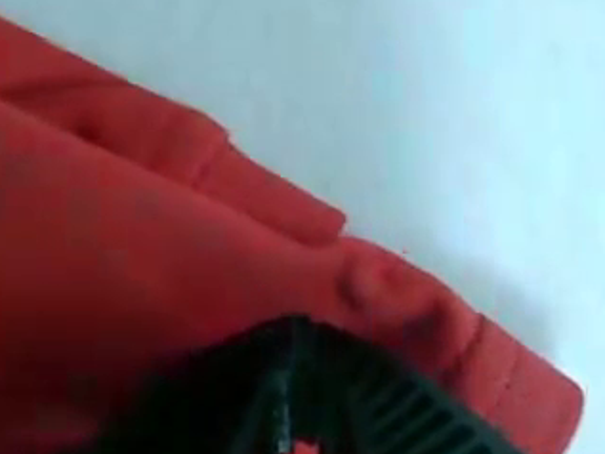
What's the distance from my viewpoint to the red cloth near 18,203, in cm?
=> Around 11cm
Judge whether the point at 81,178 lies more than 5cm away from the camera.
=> Yes
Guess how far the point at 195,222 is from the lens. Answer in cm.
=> Around 12cm
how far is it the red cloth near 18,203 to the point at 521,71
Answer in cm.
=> Around 7cm
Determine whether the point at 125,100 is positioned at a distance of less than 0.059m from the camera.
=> No
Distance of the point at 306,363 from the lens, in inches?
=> Around 5in
